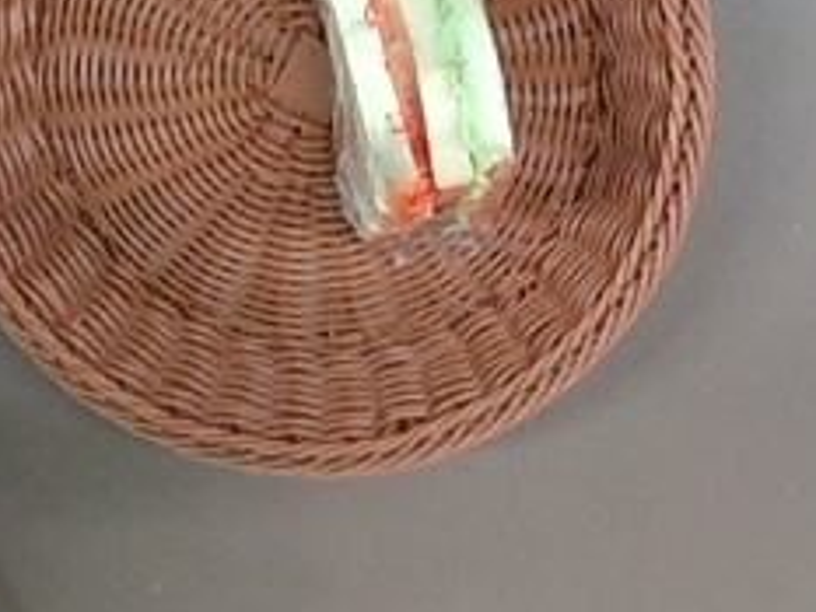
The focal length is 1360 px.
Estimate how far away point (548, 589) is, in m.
0.607
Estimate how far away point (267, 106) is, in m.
0.525
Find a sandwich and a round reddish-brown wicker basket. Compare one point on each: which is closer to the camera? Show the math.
Sandwich: at (425, 145), depth ≈ 42.6 cm
Round reddish-brown wicker basket: at (113, 68), depth ≈ 52.4 cm
Compare the depths: 42.6 < 52.4
Closer: sandwich
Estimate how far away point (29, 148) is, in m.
0.528
